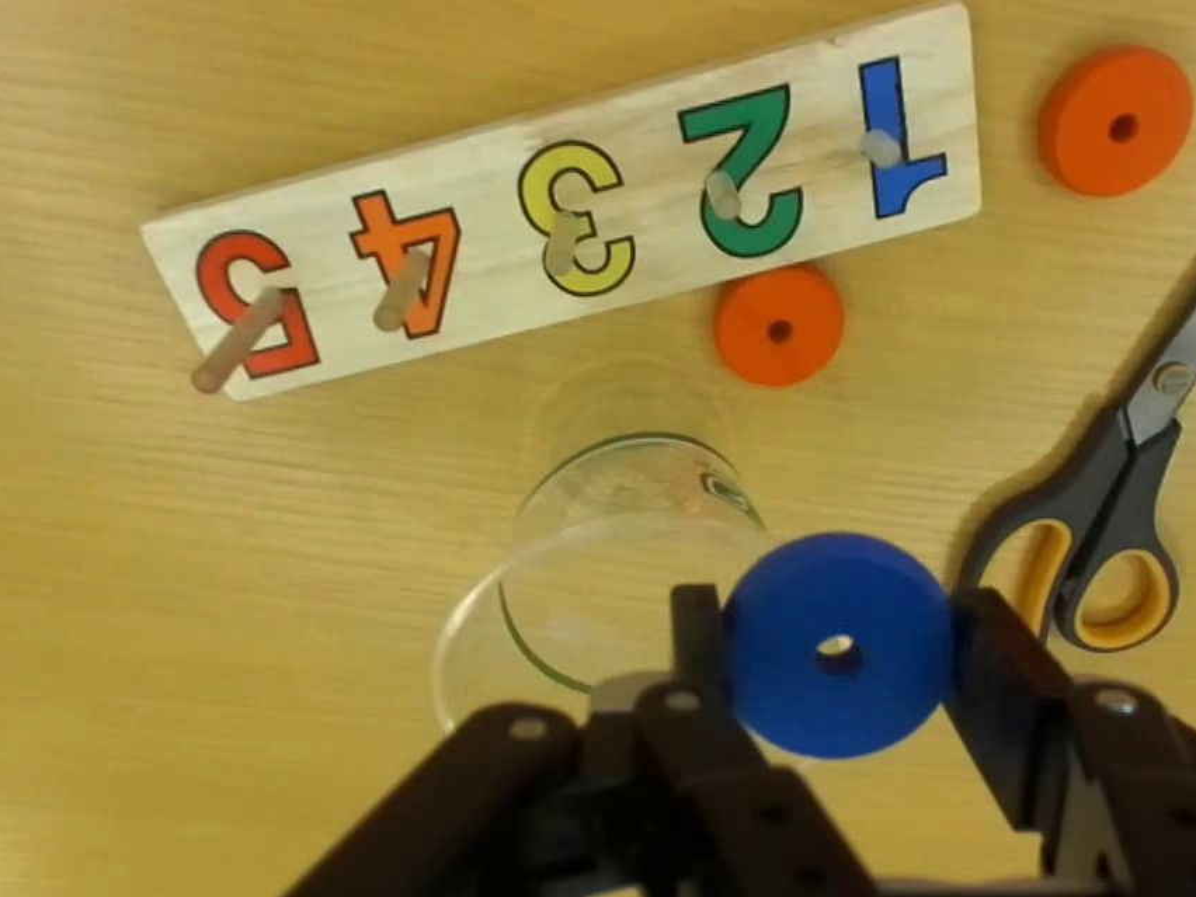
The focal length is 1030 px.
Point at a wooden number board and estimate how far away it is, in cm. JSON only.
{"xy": [768, 117], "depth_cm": 26.0}
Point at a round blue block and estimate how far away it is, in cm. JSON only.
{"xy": [837, 619], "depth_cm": 16.2}
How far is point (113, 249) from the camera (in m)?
0.28
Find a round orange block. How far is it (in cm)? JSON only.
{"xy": [1118, 114], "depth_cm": 26.0}
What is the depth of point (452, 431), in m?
0.32
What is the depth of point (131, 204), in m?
0.28
